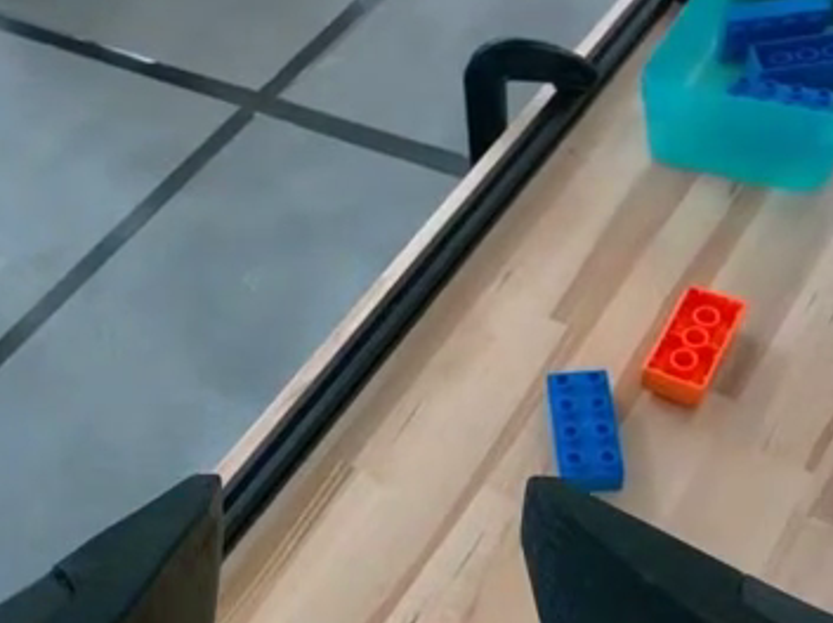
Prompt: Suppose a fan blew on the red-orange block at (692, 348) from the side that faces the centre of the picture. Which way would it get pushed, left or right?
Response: Right.

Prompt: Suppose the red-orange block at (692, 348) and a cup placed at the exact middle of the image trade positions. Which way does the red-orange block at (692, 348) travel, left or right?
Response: Left.

